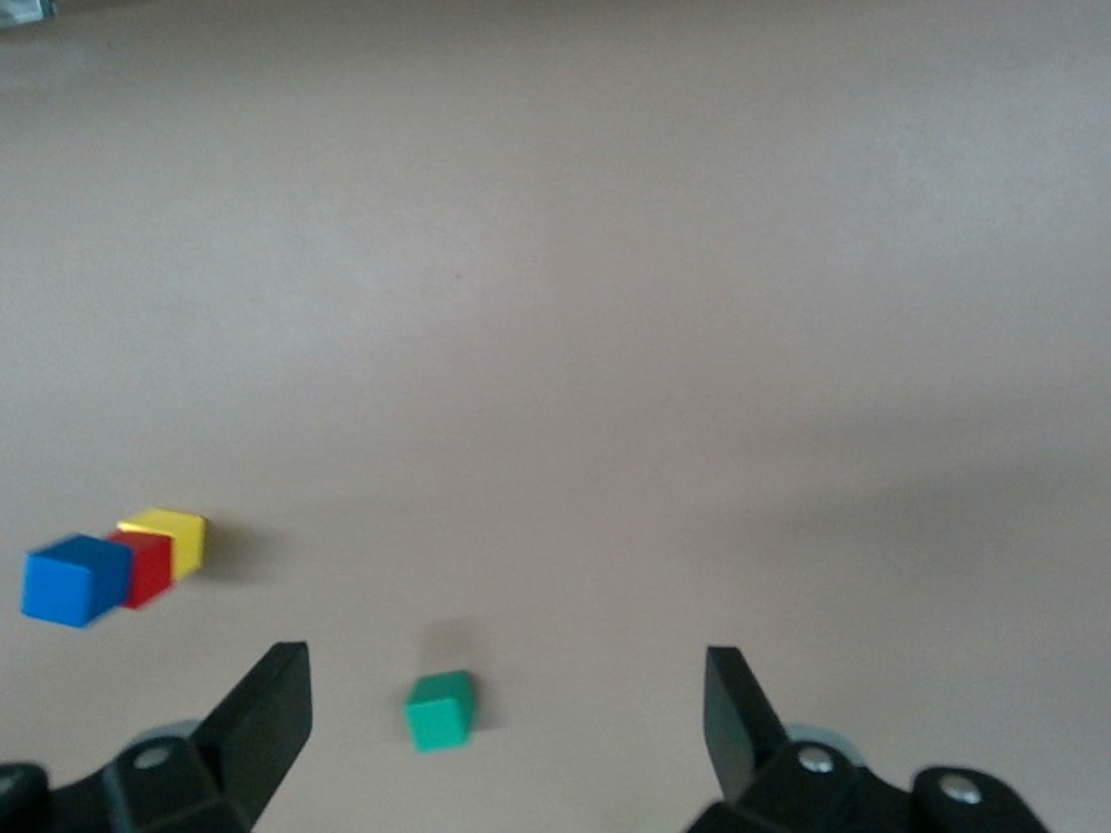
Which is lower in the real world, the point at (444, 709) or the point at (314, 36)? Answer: The point at (314, 36).
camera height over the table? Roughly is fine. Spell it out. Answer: Sixty centimetres.
